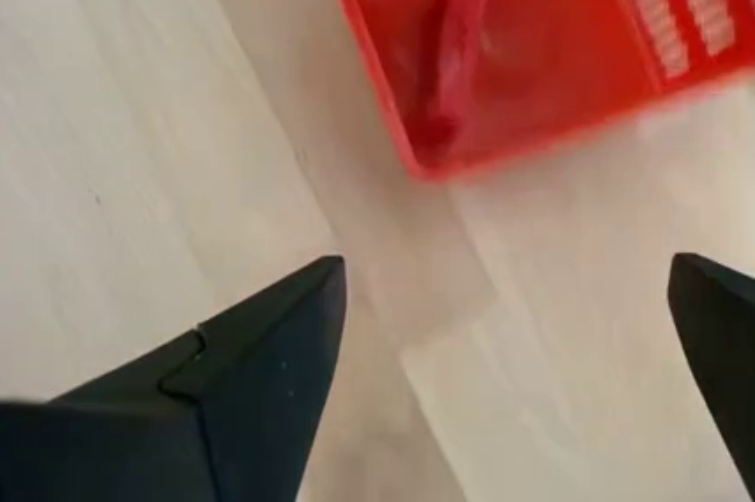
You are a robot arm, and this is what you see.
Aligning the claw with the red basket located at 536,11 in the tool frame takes 0.023 meters to the right and 0.037 meters up.
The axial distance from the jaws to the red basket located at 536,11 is 0.172 meters.
